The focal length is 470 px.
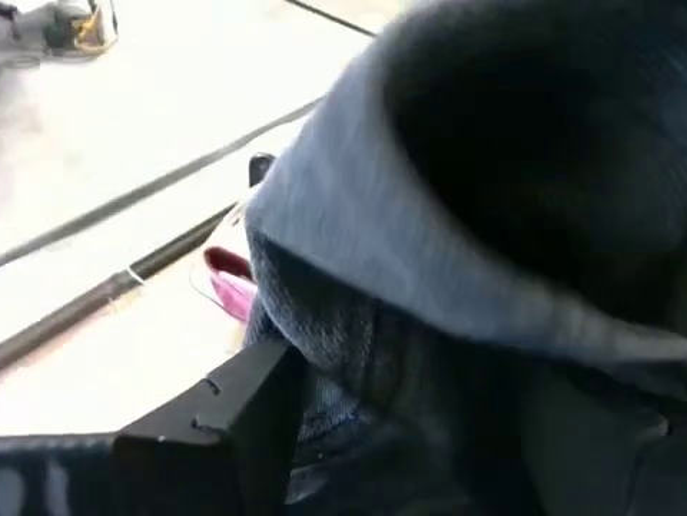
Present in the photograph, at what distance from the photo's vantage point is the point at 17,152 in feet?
6.981

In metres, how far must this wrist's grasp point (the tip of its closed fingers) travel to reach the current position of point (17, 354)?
0.505

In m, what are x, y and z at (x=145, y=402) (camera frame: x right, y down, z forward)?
(-0.192, 0.139, 0.454)

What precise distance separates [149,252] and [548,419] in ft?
1.857

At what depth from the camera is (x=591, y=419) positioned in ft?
0.221

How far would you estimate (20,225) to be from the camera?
1847 mm

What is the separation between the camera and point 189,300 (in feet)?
1.777

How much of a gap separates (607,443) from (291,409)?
5.4 centimetres

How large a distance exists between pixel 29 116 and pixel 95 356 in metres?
2.361

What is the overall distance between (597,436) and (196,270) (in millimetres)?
551

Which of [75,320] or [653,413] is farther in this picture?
[75,320]

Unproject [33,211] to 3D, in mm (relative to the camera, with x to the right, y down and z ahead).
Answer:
(-1243, -187, 1906)

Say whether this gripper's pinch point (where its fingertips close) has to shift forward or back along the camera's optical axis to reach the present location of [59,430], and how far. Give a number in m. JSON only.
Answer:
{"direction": "forward", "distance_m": 0.321}

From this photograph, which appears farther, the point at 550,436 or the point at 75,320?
the point at 75,320

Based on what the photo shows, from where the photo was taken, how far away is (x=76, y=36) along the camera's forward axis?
105.78 inches

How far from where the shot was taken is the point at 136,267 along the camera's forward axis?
22.07 inches

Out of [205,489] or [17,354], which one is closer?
[205,489]

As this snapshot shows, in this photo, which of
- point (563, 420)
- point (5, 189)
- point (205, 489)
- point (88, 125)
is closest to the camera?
point (205, 489)

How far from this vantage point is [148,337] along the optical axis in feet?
1.651

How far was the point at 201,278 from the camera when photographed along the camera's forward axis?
1.853ft

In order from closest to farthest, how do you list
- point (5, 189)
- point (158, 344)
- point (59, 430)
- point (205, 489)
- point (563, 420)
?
point (205, 489) → point (563, 420) → point (59, 430) → point (158, 344) → point (5, 189)

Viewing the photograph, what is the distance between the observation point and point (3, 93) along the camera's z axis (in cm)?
241.2

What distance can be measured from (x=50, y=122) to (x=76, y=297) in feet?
7.272

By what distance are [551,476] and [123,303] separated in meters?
0.534

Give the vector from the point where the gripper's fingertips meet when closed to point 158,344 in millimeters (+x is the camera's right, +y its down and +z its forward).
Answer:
(-211, 72, 390)

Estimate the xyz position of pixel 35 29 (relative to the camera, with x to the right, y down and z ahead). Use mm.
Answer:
(-1654, -1227, 2554)

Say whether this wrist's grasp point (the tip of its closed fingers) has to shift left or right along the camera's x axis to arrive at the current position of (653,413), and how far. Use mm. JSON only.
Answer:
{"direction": "right", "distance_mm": 29}
